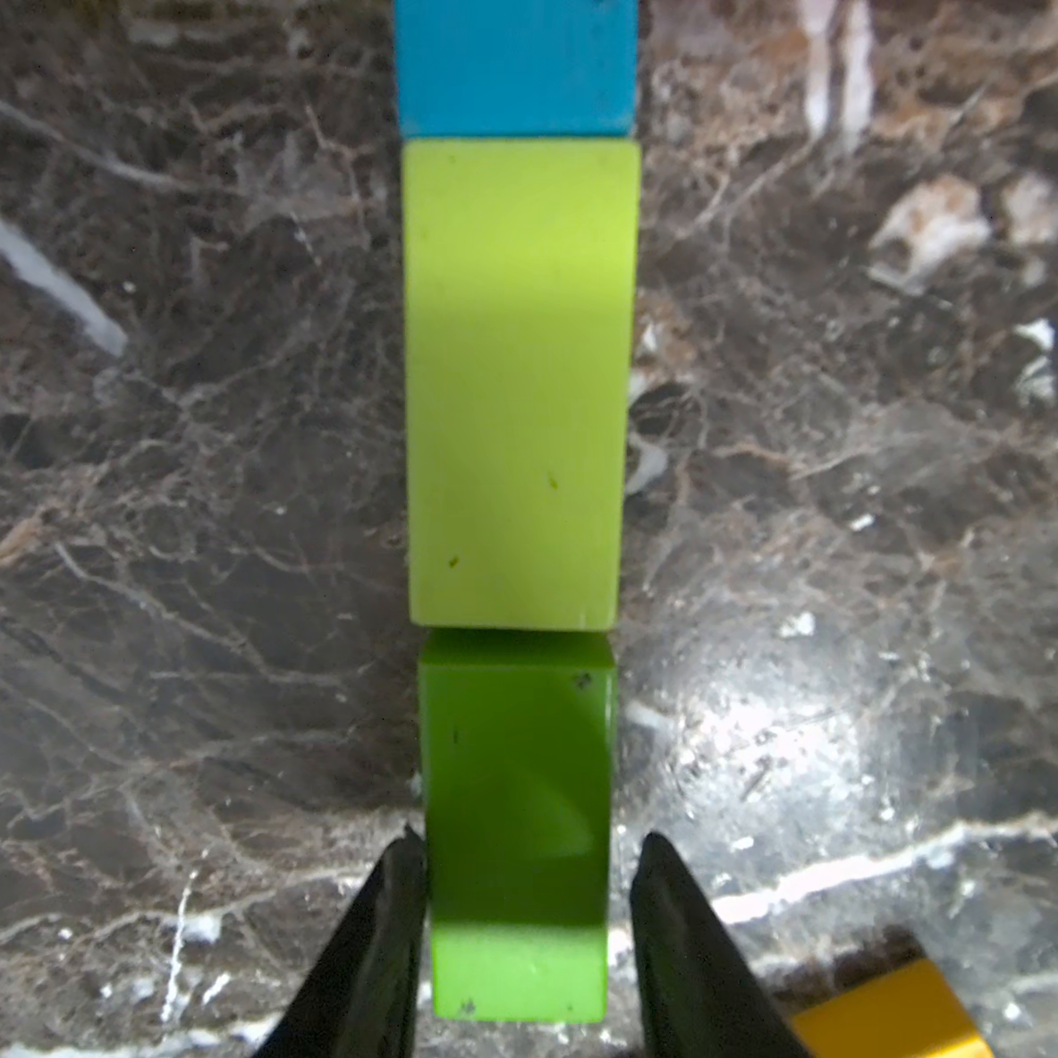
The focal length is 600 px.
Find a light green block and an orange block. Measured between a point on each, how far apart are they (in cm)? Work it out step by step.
Light green block: pixel (518, 214), depth: about 7.6 cm
Orange block: pixel (900, 1022), depth: about 10.5 cm
Difference in the image plane: about 13.6 cm
Depth difference = 10.5 - 7.6 = 2.9 cm
Total distance = sqrt(difference in the image plane^2 + depth difference^2) = sqrt(13.6^2 + 2.9^2) = 13.9 cm
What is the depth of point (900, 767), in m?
0.105
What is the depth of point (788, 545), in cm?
9.8
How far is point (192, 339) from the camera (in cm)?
9.4
